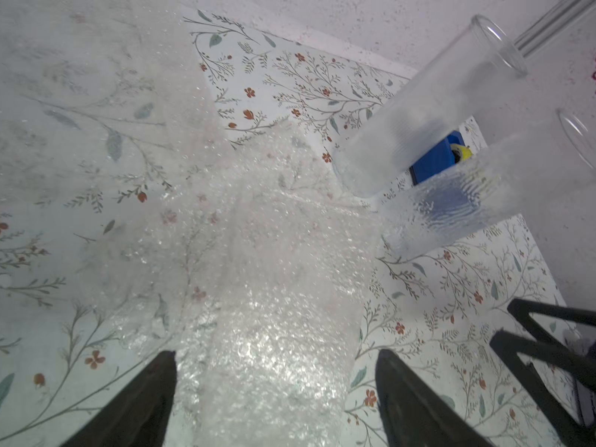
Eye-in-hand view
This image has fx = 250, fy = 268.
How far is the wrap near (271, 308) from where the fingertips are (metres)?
About 0.158 metres.

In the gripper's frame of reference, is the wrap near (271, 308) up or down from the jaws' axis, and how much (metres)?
Down: 0.098 metres.

